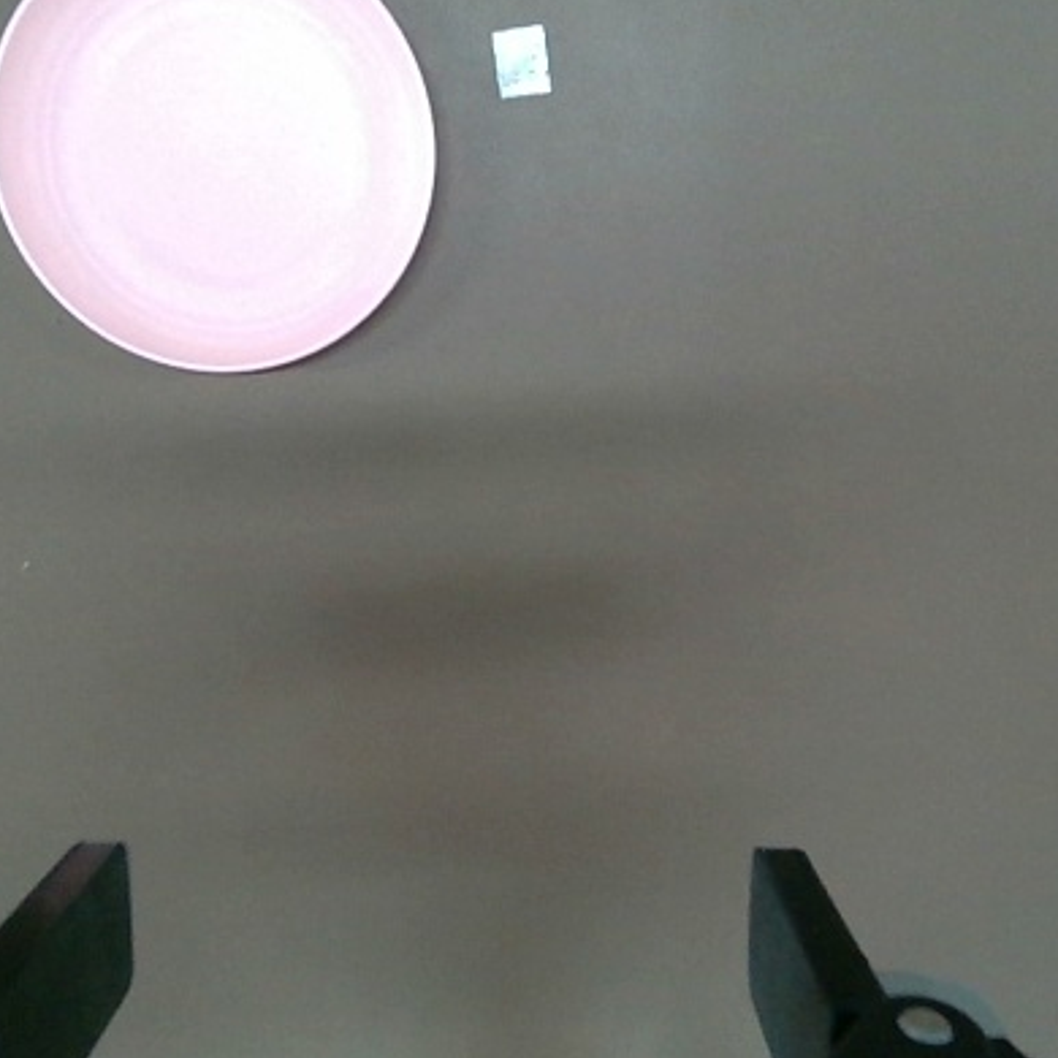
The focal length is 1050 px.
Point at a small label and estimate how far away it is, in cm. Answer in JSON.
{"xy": [519, 63], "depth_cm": 48.7}
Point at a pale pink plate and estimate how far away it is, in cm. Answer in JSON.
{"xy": [210, 142], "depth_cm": 48.5}
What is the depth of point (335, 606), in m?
0.546
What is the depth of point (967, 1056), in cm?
9.9
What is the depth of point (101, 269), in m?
0.492
